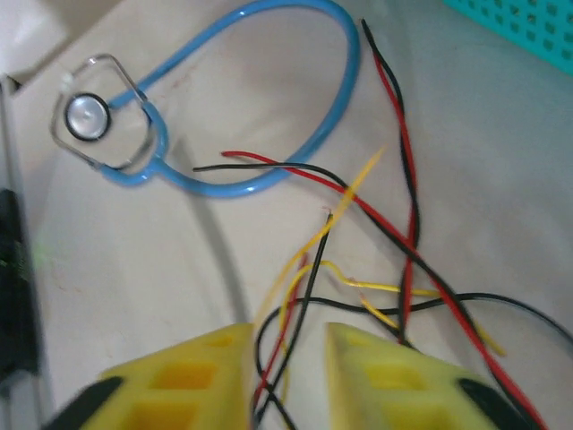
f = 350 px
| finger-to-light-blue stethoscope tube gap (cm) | 15.5 |
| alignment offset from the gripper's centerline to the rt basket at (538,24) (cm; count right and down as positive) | 12.3, -7.9 |
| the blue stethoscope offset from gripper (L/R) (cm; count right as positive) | -19.2 |
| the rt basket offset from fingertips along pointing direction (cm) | 13.0 |
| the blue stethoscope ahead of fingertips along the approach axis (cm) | 26.8 |
